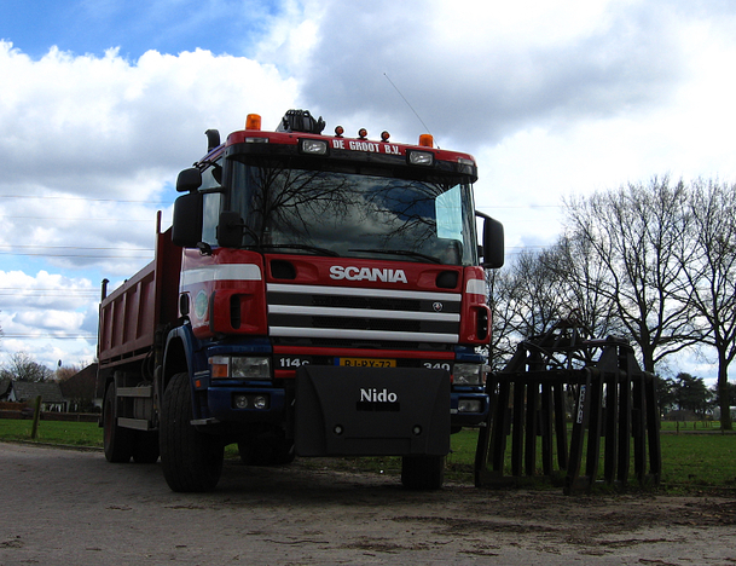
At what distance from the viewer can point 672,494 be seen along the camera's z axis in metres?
9.12

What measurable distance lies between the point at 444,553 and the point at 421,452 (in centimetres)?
218

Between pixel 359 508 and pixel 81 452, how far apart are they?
34.8 ft

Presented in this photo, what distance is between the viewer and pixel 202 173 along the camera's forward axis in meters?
8.62

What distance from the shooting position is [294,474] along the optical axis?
11.5 metres

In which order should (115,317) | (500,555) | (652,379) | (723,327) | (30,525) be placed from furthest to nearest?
(723,327)
(115,317)
(652,379)
(30,525)
(500,555)

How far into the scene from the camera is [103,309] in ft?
52.5

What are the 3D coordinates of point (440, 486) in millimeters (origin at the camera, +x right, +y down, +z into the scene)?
(795, 2232, 9381)

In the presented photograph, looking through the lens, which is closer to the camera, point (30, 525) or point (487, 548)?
point (487, 548)

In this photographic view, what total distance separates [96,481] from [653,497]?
6.48m

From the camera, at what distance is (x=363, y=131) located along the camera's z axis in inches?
337

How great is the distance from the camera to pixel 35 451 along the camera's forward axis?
16.7 meters

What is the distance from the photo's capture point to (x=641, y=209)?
40190 mm

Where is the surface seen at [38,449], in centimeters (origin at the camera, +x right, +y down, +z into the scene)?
(-679, 342, 1758)

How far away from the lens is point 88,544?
18.4 ft

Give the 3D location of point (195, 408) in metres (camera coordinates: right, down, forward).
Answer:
(-1.59, 1.15, 7.89)

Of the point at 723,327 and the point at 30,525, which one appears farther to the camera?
the point at 723,327

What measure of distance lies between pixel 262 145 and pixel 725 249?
34.7 metres

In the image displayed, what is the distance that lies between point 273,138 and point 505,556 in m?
4.37

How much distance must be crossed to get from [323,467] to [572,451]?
4.87 meters

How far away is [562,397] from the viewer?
9.88m

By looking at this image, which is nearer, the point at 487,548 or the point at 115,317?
the point at 487,548

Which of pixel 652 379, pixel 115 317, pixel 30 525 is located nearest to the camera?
pixel 30 525
